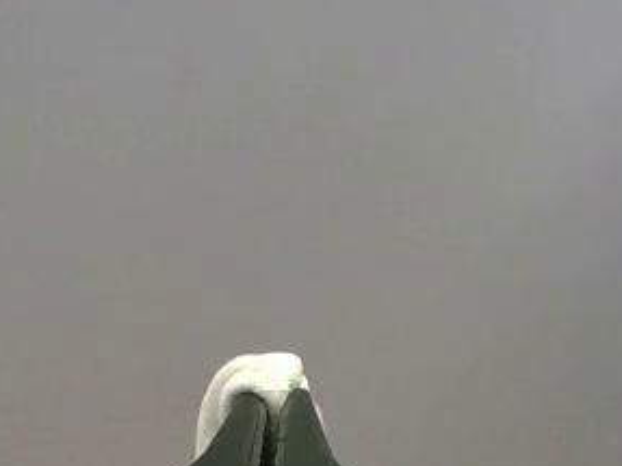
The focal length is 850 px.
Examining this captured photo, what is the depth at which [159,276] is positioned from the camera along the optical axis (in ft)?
2.14

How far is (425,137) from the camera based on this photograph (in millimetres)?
752

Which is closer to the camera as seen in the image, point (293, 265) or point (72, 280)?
point (72, 280)

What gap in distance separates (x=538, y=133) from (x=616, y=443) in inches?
17.64

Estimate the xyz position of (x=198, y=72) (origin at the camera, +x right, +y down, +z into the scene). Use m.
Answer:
(-0.082, -0.115, 0.625)

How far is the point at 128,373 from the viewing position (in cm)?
66.3

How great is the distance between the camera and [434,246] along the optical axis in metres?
0.79

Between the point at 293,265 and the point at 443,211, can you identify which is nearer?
the point at 293,265

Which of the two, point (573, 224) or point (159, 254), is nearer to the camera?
point (159, 254)

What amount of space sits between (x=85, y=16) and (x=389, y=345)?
0.40m

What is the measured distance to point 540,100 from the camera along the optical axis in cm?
81.1

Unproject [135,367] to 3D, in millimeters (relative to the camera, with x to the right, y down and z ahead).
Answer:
(-139, 107, 665)

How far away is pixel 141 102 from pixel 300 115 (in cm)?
13.1

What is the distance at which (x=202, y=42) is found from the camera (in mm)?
619

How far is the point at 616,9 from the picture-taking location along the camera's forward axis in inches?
32.61

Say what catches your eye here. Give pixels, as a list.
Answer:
- white tuft [248,384]

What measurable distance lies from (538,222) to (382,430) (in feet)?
0.85

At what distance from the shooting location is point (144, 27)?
1.950 feet
